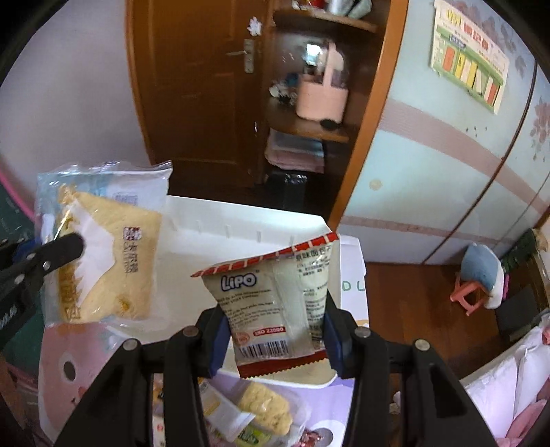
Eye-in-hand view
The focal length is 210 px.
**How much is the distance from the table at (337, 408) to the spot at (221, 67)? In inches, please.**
52.8 inches

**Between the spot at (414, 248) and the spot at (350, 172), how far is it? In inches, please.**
28.6 inches

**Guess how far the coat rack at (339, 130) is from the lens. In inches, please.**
I don't see the coat rack anywhere in the frame.

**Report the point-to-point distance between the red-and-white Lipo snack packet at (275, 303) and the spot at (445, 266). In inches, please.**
66.4 inches

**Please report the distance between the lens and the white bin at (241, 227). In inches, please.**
14.5 inches

